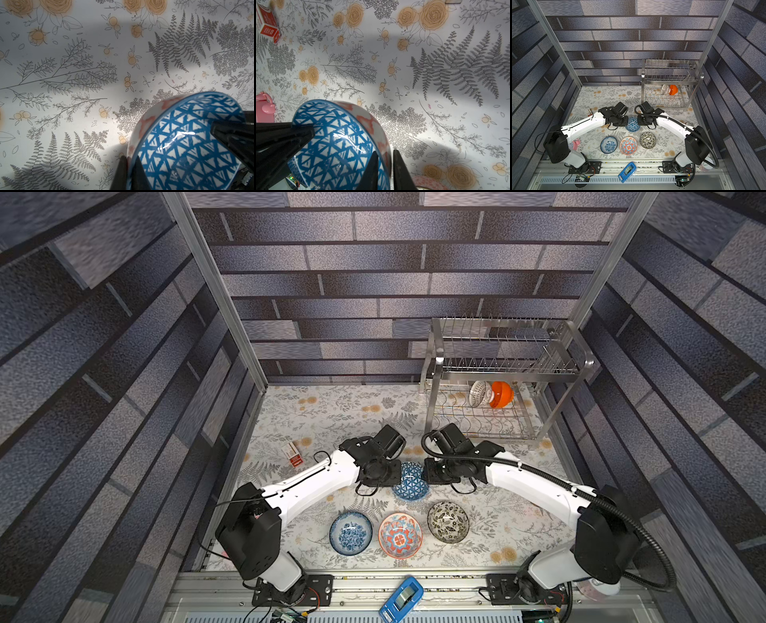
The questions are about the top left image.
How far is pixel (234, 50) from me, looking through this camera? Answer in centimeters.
25.0 cm.
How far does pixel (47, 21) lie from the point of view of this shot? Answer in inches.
6.0 in.
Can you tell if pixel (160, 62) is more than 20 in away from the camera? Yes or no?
No.
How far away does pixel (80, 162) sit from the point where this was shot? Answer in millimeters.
194 mm.
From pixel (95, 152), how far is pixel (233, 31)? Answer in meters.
0.354 m.
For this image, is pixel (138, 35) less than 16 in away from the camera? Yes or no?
Yes.
